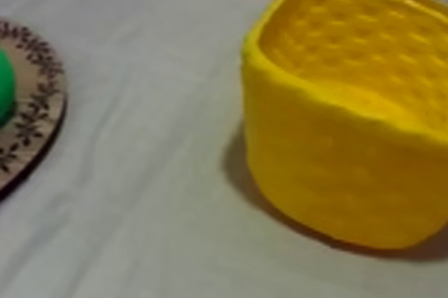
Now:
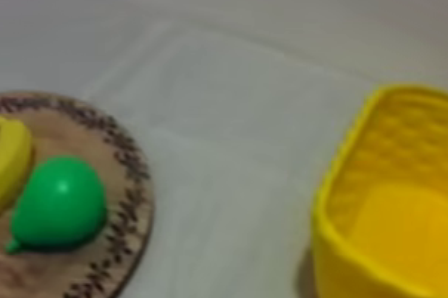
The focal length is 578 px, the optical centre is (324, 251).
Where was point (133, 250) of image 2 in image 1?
[44, 133]
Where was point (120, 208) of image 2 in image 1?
[31, 100]
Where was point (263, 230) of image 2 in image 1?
[185, 120]
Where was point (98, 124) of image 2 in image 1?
[11, 34]
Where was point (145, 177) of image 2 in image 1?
[59, 72]
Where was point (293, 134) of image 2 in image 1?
[213, 43]
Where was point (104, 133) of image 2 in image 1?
[17, 41]
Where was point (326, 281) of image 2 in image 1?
[258, 134]
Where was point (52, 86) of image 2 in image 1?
out of view
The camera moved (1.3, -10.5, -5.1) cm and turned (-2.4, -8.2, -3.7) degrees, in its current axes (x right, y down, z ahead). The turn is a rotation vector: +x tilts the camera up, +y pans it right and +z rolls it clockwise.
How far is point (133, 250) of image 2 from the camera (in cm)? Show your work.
Same point in image 1: (44, 133)
Lens distortion: too large to triangulate
Depth by eye: about 42.5 cm
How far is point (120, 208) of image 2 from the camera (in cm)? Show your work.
Same point in image 1: (31, 100)
Lens distortion: too large to triangulate
Depth by eye: about 44.8 cm
